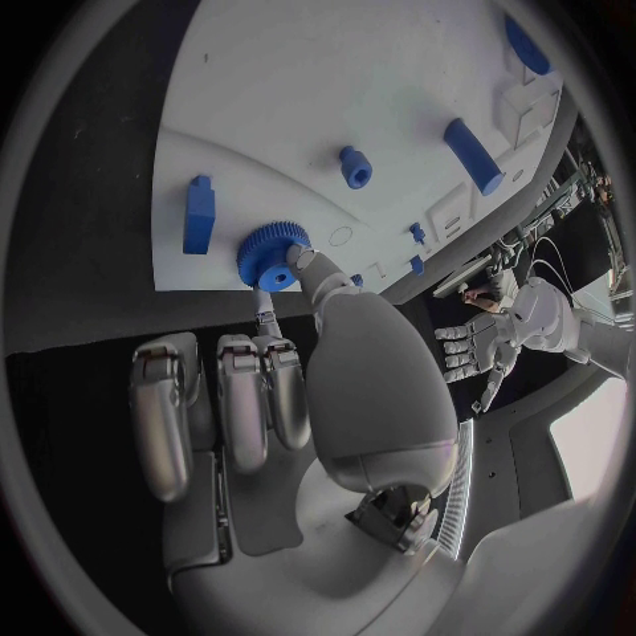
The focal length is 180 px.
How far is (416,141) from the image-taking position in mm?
71

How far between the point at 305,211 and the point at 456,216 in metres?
0.202

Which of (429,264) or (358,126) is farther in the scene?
(429,264)

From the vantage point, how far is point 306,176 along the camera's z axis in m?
0.077

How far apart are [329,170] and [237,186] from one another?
0.157 feet

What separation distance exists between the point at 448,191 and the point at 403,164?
4.10 inches

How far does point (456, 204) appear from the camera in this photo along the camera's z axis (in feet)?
0.480

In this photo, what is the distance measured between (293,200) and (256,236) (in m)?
0.030

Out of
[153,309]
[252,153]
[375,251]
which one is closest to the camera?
[252,153]

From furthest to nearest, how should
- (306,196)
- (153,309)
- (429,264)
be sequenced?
1. (429,264)
2. (153,309)
3. (306,196)

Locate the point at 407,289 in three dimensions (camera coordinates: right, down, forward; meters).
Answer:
(0.283, -0.069, 0.487)

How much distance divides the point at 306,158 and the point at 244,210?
0.151 ft

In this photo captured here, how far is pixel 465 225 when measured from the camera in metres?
0.209

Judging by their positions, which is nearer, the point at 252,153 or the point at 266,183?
the point at 252,153

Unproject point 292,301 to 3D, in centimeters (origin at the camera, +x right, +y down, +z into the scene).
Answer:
(-3.0, -1.9, 25.0)

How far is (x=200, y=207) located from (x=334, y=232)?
0.358 ft

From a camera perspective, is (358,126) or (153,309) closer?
(358,126)

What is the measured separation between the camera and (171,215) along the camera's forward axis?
0.073m

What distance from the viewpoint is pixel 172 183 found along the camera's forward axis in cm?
6.1

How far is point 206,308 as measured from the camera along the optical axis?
0.172 m

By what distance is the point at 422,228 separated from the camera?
19.0 centimetres

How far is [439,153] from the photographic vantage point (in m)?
0.079

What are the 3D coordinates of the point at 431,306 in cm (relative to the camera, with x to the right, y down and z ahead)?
(185.7, -14.4, 243.3)
